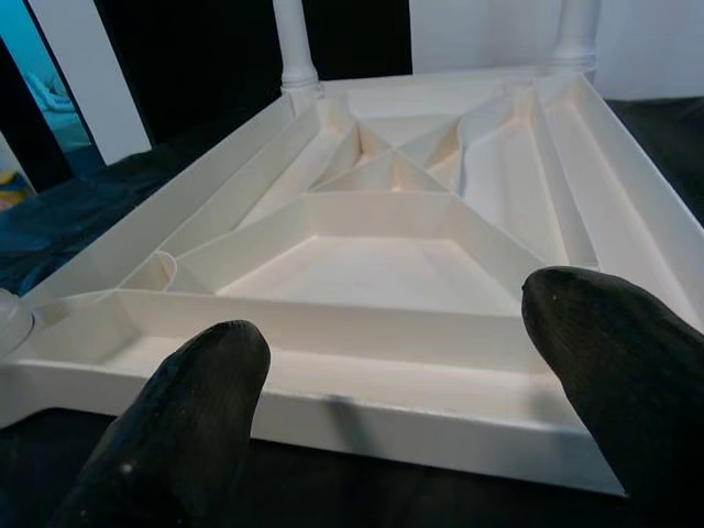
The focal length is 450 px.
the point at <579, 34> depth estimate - 39.3 cm
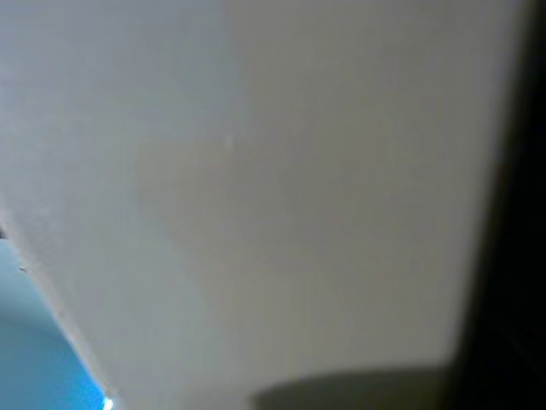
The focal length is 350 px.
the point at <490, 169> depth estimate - 10.0 cm
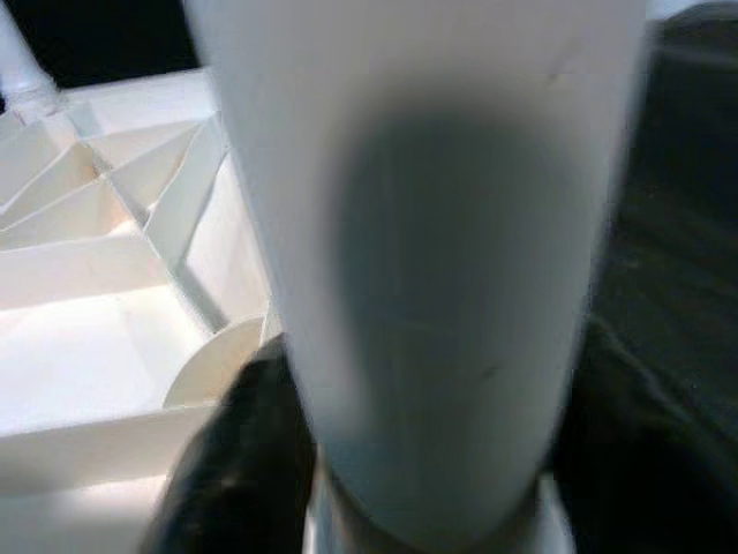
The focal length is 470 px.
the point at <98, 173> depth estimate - 31.1 cm
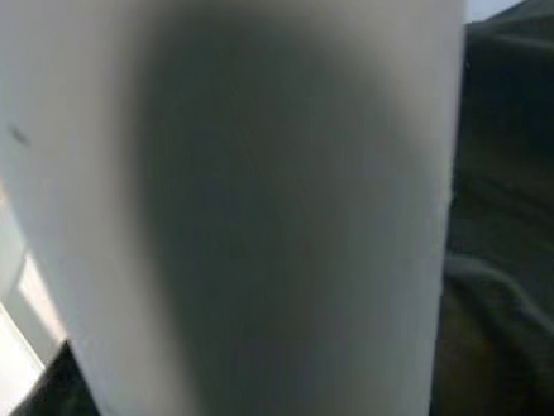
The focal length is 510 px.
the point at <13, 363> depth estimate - 18.5 cm
